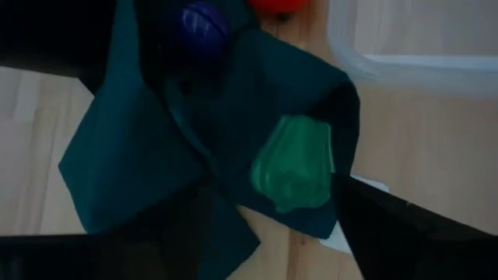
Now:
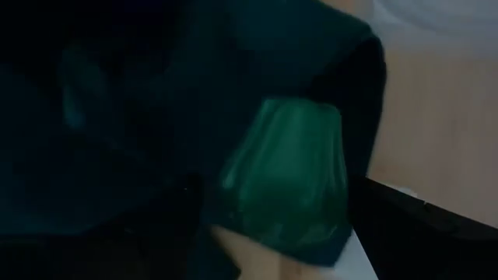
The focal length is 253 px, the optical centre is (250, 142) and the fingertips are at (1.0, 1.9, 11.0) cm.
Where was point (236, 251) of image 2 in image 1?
[258, 227]
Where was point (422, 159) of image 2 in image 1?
[390, 164]
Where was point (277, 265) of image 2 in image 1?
[287, 238]
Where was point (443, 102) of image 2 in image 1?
[401, 126]
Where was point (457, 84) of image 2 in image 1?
[410, 115]
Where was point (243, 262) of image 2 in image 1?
[261, 235]
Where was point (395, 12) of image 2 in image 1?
[357, 69]
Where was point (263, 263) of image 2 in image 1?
[277, 236]
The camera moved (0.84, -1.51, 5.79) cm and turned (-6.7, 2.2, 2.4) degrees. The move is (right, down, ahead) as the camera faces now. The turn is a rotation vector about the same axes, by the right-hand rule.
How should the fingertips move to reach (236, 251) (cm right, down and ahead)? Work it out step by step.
Same point in image 1: (258, 227)
Lens distortion: small
With the camera's turn undone = (258, 227) rotated by (6.7, -2.2, -2.4) degrees = (251, 195)
Shift in y = 195 - 251 = -56 px
Pixels from centre = 195 - 142 = 53 px
Depth = (focal length * move down - pixels from centre * move ahead) / shift = (253 * (-1.51) - 53 * 5.79) / (-56) = (-382.03 - 306.87) / (-56) = -688.9 / (-56) = 12.3 cm
Right of the camera = (x - centre x) * depth / focal length = (236 - 250) * 12.3 / 253 = -0.7 cm
Down from the camera = (y - centre y) * depth / focal length = (251 - 142) * 12.3 / 253 = 5.3 cm
Offset = (right, down, depth) - fingertips = (-0.7, 5.3, 12.3) - (1.0, 1.9, 11.0) = (-1.7, 3.4, 1.3) cm
Between the fingers? no
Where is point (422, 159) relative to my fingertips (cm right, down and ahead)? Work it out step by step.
Same point in image 1: (390, 164)
Lens distortion: small
With the camera's turn undone = (390, 164) rotated by (6.7, -2.2, -2.4) degrees = (377, 129)
Shift in x = 377 - 422 = -45 px
Pixels from centre = 377 - 250 = 127 px
Depth = (focal length * move right - pixels from centre * move ahead) / shift = (253 * 0.84 - 127 * 5.79) / (-45) = (212.52 - 735.33) / (-45) = -522.81 / (-45) = 11.6 cm
Right of the camera = (x - centre x) * depth / focal length = (422 - 250) * 11.6 / 253 = 7.9 cm
Down from the camera = (y - centre y) * depth / focal length = (159 - 142) * 11.6 / 253 = 0.8 cm
Offset = (right, down, depth) - fingertips = (7.9, 0.8, 11.6) - (1.0, 1.9, 11.0) = (6.9, -1.1, 0.6) cm
Between the fingers? no
